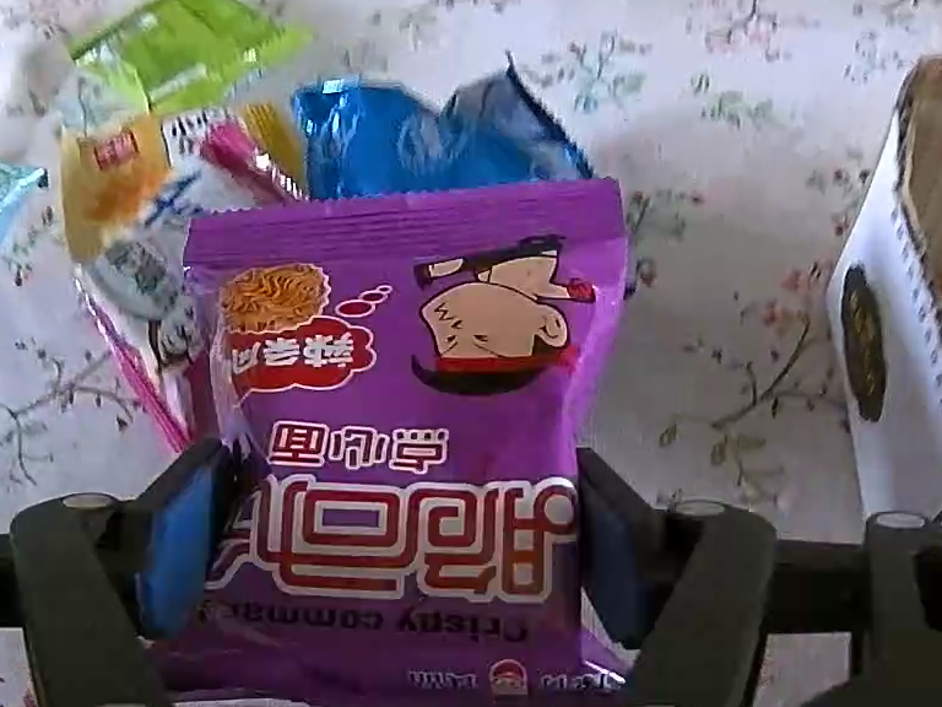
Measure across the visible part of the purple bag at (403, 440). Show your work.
Real size ≈ 5.4 cm
Edges: (207, 433), (577, 448)
Size in pixels = √((577 - 207)² + (448 - 433)²) = 370 px
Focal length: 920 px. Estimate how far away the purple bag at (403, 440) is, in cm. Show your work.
Depth = focal length × real size / size in pixels = 920 × 5.4 / 370 = 13.4 cm
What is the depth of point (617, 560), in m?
0.098
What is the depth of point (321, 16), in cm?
36.6
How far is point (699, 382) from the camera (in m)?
0.234
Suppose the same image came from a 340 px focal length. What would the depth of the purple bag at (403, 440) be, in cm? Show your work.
Depth = focal length × real size / size in pixels = 340 × 5.4 / 370 = 5.0 cm
